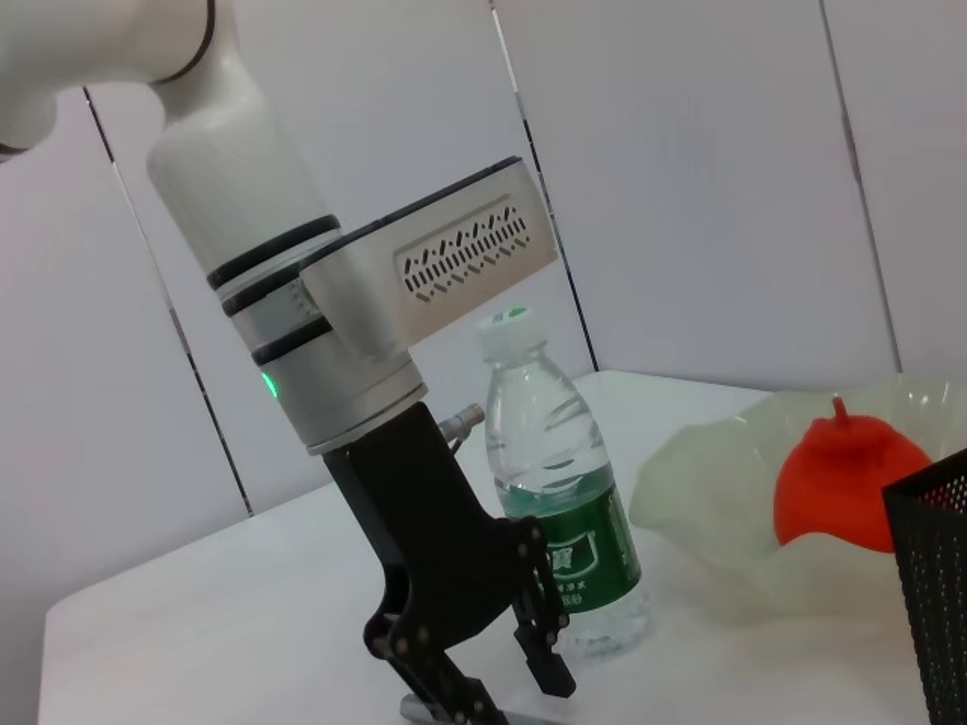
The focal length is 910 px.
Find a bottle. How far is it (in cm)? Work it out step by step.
Location: (546, 446)
Edge pixels: (505, 313), (607, 653)
Span in the image = sqrt((607 - 505)^2 + (653 - 313)^2) = 355 px
True span: about 17.8 cm
Depth = focal length * true span / span in the image = 910 * 17.8 / 355 = 45.6 cm
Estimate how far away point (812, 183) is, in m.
0.67
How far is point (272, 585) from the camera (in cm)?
69.4
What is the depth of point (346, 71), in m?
0.89
